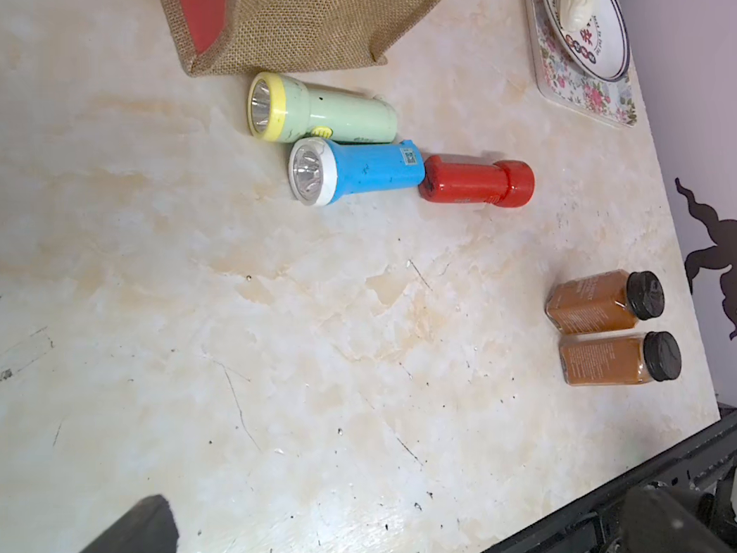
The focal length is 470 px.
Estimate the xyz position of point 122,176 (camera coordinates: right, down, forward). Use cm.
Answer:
(-15.6, -6.0, 30.9)

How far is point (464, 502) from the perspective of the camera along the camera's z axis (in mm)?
405

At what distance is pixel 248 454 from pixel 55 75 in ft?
0.834

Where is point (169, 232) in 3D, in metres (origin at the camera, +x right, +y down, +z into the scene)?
(-0.129, -0.028, 0.319)

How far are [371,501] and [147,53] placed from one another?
1.120 ft

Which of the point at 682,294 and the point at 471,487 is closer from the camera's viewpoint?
the point at 471,487

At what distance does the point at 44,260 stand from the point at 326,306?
0.588 ft

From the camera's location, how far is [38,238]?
281mm

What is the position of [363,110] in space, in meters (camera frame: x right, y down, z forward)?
(-0.003, -0.126, 0.379)

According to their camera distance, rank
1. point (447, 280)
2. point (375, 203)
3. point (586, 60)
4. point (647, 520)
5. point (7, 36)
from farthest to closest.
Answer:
point (586, 60), point (447, 280), point (375, 203), point (7, 36), point (647, 520)

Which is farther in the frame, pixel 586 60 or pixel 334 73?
pixel 586 60

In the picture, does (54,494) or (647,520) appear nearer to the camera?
(647,520)

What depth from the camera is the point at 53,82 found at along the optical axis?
0.977 ft

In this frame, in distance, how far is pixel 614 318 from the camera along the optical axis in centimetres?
44.9

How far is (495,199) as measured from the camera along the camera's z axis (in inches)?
17.95

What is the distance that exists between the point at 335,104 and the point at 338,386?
0.662 feet

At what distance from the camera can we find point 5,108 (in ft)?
0.928

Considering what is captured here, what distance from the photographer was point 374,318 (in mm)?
390

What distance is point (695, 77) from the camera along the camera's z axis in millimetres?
742

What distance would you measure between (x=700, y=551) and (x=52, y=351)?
0.998ft

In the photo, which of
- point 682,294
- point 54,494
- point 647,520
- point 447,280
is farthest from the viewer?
point 682,294

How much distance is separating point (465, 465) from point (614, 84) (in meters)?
0.578

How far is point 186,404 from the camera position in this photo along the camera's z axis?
0.307 metres
